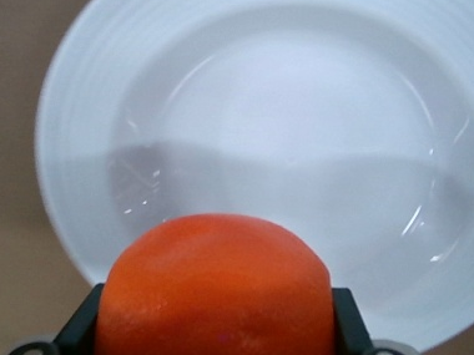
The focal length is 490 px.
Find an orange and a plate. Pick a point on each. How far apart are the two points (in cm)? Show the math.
Orange: at (215, 344), depth ≈ 11.9 cm
Plate: at (314, 72), depth ≈ 19.9 cm
Gap across the image ≈ 8.6 cm
Depth gap = 19.9 − 11.9 = 8.0 cm
Distance = √(gap across the image² + depth gap²) = √(8.6² + 8.0²) = 11.7 cm
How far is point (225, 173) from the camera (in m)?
0.22
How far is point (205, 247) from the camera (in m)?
0.14
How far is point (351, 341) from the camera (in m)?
0.12
